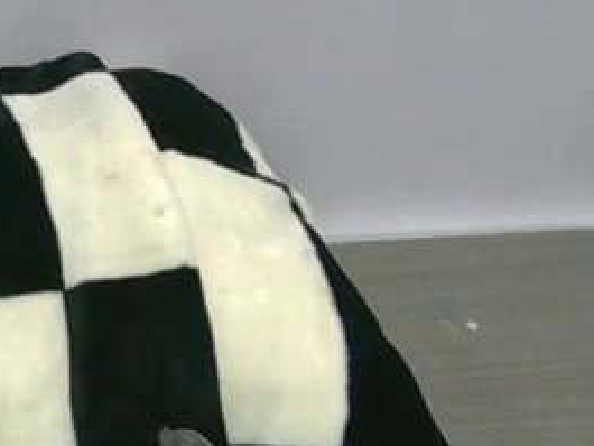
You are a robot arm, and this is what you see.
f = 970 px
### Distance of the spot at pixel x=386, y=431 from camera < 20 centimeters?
no

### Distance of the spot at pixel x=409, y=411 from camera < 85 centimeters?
yes

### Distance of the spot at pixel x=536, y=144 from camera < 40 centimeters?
no

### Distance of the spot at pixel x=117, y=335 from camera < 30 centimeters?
no

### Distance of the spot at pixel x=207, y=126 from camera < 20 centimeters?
no

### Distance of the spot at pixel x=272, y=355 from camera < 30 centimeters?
no

